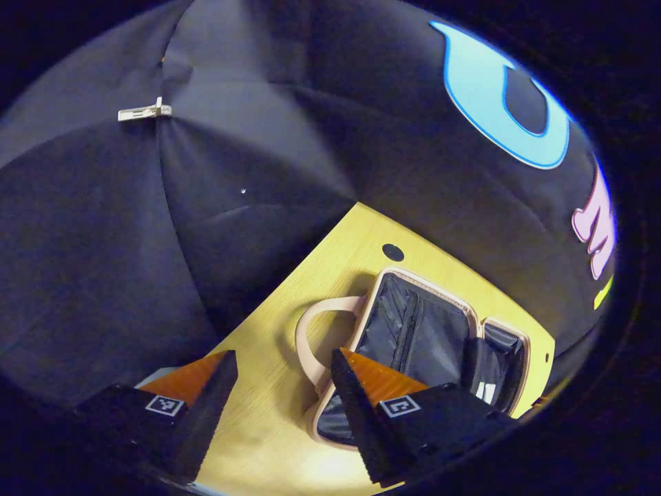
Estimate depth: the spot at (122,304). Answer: 28.7 centimeters
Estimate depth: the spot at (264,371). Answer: 22.2 centimeters
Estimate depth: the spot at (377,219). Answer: 55.0 centimeters
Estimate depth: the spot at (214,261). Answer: 46.1 centimeters
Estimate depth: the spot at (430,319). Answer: 30.8 centimeters
